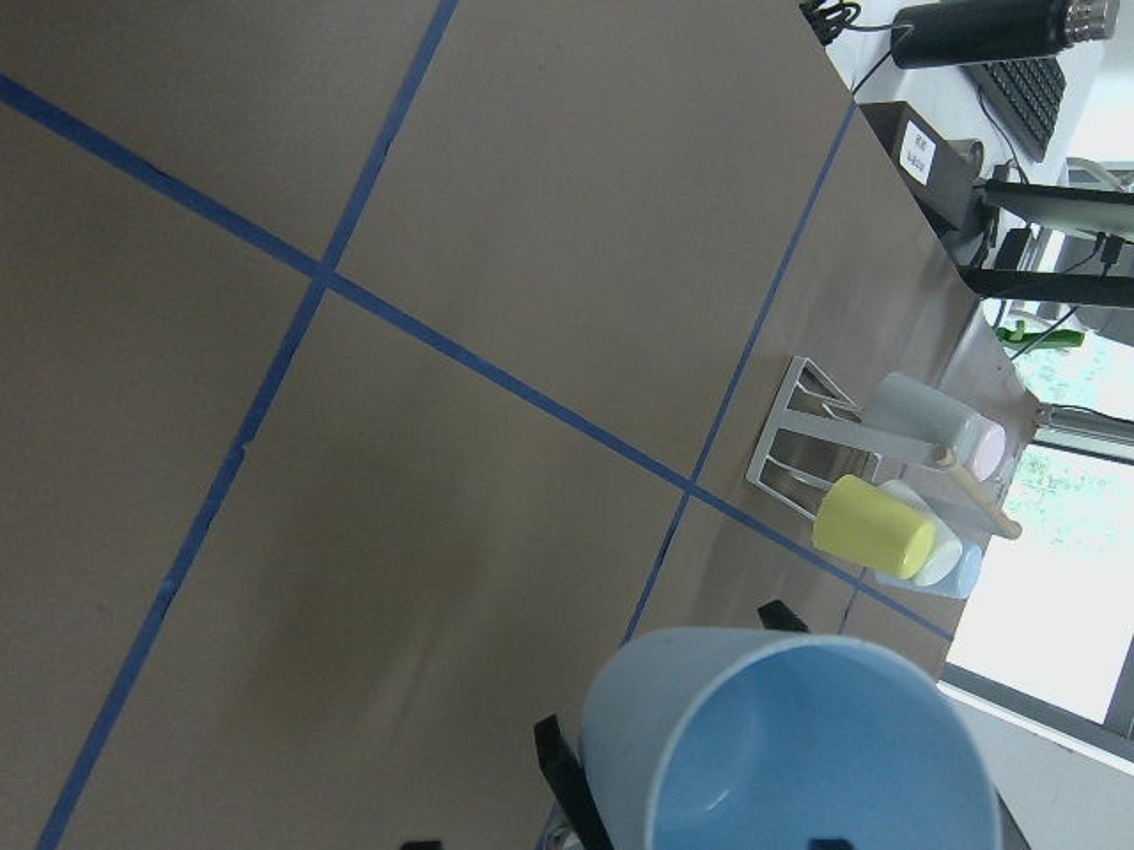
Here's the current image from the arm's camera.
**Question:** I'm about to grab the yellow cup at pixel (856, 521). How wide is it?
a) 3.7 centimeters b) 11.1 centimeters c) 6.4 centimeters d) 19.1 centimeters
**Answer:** c

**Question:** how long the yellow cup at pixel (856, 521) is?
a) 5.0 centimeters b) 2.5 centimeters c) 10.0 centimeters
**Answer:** c

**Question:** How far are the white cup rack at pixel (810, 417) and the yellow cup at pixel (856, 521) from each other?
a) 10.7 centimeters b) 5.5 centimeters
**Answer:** a

